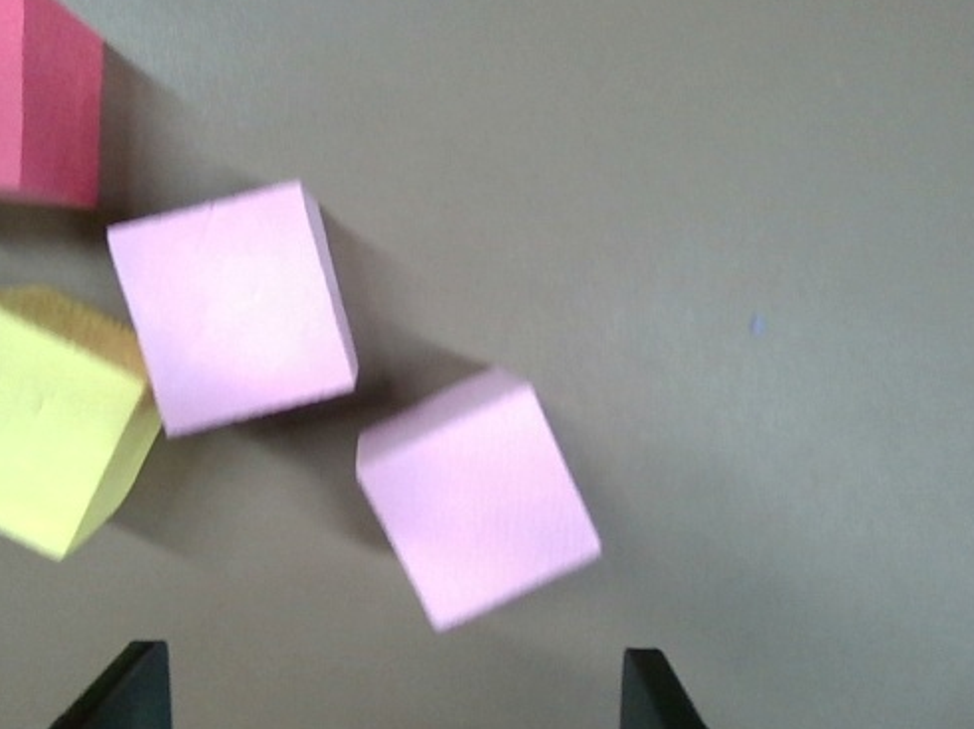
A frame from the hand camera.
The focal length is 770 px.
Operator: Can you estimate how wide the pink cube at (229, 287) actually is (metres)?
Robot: 0.060
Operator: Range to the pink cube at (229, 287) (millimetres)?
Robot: 228
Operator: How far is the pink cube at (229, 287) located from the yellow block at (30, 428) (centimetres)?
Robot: 7.4
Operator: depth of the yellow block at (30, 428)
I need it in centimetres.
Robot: 23.0
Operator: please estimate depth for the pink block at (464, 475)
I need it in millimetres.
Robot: 238
